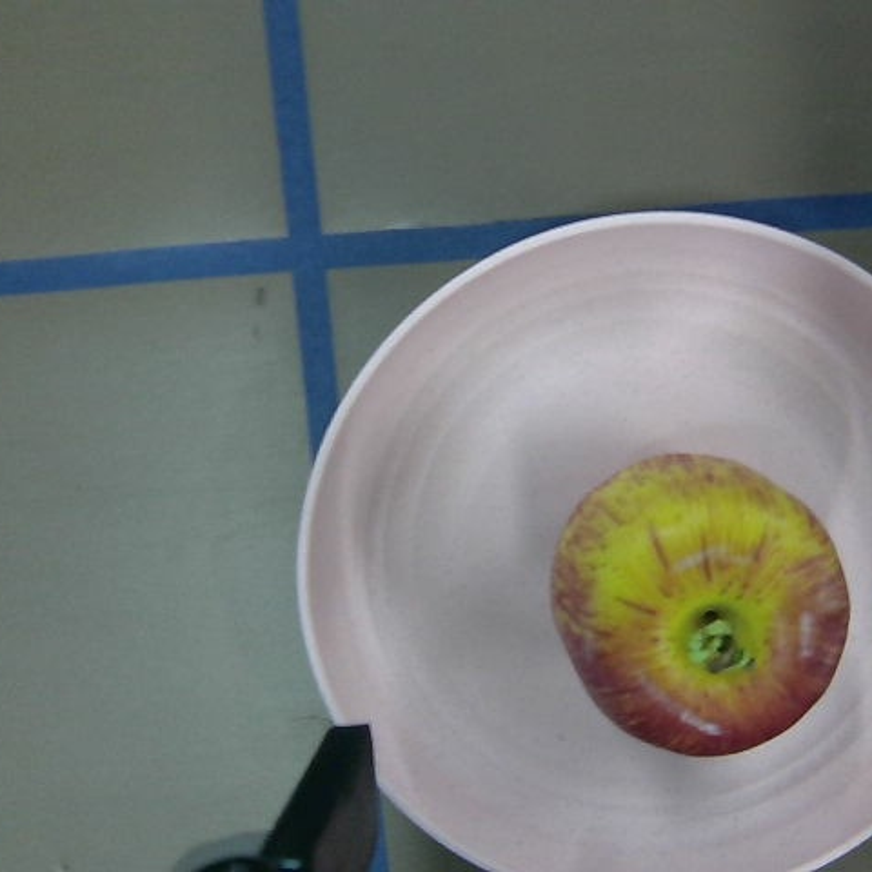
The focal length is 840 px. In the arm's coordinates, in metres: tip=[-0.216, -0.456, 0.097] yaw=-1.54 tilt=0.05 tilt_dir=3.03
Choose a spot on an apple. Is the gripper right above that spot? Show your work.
Apple: pixel (702, 594)
Spot straight below the gripper: (615, 678)
Offset right in the picture ≈ 0.019 m
Offset up in the picture ≈ 0.018 m
Picture right, in the arm's axes = (cos(yaw), sin(yaw)) = (cos(-1.54), sin(-1.54)) = (0.031, -1.000)
Picture up, in the arm's axes = (-sin(yaw), cos(yaw)) = (1.000, 0.031)
Move = offset right × picture right + offset up × picture up = 0.019 × (0.031, -1.000) + 0.018 × (1.000, 0.031) = (0.019, -0.018) m
New position = tip + move = (-0.216, -0.456) + (0.019, -0.018) = (-0.197, -0.474) m
Length of the move = √(0.019² + (-0.018)²) = 0.026 m
Lined up (within 0.02 m)? 0.026 ≥ 0.02, so no
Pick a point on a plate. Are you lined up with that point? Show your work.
Plate: pixel (616, 340)
Spot straight below the gripper: (615, 678)
Offset right in the picture ≈ 0.003 m
Offset up in the picture ≈ 0.073 m
Picture right, in the arm's axes = (cos(yaw), sin(yaw)) = (cos(-1.54), sin(-1.54)) = (0.031, -1.000)
Picture up, in the arm's axes = (-sin(yaw), cos(yaw)) = (1.000, 0.031)
Move = offset right × picture right + offset up × picture up = 0.003 × (0.031, -1.000) + 0.073 × (1.000, 0.031) = (0.073, -0.001) m
New position = tip + move = (-0.216, -0.456) + (0.073, -0.001) = (-0.143, -0.457) m
Length of the move = √(0.073² + (-0.001)²) = 0.073 m
Lined up (within 0.02 m)? 0.073 ≥ 0.02, so no
